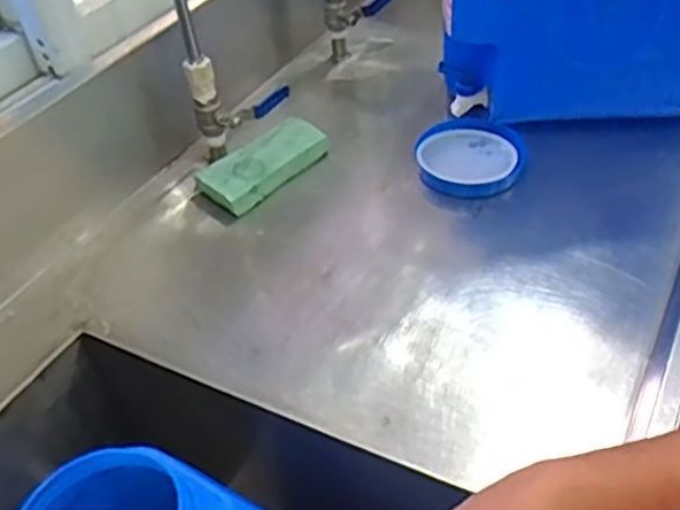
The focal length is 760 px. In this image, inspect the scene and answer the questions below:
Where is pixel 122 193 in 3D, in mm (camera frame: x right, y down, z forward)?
(-227, -66, 838)

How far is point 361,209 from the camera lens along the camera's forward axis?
2.661ft

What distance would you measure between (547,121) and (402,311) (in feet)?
1.083

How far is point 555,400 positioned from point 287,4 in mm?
647

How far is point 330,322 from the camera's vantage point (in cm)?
71.2

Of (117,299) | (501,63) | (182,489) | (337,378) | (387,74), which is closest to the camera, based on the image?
(182,489)

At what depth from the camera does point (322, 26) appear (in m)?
1.052

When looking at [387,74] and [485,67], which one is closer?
[485,67]

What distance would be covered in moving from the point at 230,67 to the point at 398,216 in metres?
0.367

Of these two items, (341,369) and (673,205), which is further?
(673,205)

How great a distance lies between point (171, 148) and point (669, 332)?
0.571 meters

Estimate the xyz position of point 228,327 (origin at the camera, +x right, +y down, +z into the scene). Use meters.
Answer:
(-0.101, 0.067, 0.721)

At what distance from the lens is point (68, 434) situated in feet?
2.407

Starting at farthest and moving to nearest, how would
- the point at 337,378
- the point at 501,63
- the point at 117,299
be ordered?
the point at 501,63 → the point at 117,299 → the point at 337,378

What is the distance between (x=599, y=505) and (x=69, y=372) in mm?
528

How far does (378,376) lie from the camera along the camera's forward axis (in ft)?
2.145

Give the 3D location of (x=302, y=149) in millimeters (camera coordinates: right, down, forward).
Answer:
(-39, -118, 859)

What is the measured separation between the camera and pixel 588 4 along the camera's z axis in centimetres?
76.9

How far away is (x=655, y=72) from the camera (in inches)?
32.66

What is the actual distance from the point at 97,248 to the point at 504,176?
16.77 inches

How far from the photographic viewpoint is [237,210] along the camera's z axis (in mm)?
822

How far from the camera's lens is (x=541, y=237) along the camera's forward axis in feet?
2.515

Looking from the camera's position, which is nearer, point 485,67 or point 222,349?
point 222,349
